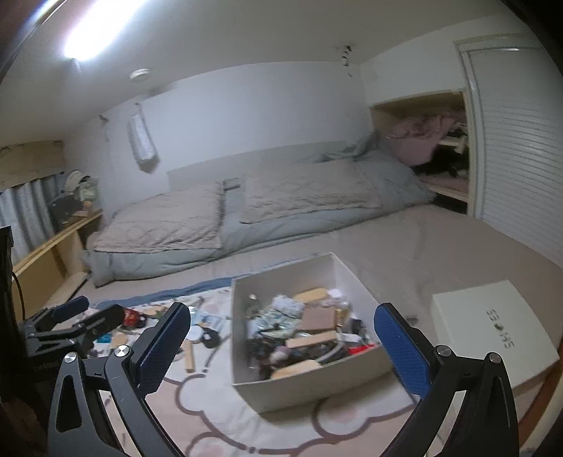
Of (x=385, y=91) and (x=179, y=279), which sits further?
(x=385, y=91)

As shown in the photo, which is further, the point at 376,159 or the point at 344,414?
the point at 376,159

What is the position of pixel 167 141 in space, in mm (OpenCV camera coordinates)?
(-703, -606, 1078)

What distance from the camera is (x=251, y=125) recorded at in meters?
1.17

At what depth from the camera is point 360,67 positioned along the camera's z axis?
1110 millimetres

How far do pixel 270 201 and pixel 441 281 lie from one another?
0.78 metres

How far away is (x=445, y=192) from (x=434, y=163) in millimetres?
244

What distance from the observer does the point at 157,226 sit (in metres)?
0.92

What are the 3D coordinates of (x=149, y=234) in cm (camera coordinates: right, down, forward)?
(-63.4, -3.6, 89.0)

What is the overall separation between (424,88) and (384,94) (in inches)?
14.49

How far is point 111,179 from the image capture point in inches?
41.61

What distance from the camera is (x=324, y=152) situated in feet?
4.27

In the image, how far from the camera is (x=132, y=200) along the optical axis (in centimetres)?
115.0

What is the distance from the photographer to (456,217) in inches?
30.97

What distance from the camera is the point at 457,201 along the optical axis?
857mm

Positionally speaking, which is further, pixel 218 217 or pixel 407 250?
pixel 218 217

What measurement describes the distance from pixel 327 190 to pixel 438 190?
0.64 meters

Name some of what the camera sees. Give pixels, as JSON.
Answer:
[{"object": "flat matte lid", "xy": [492, 326]}]
